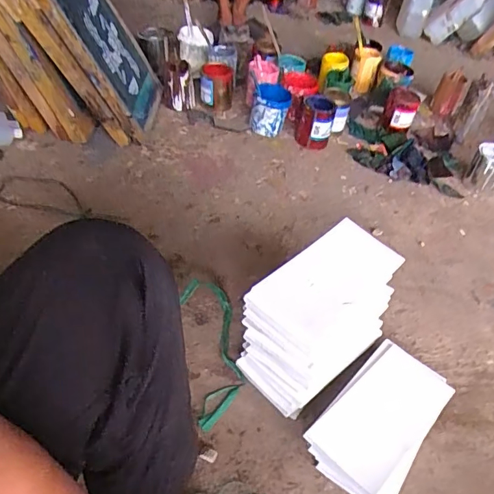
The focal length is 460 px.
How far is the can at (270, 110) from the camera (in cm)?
148.9
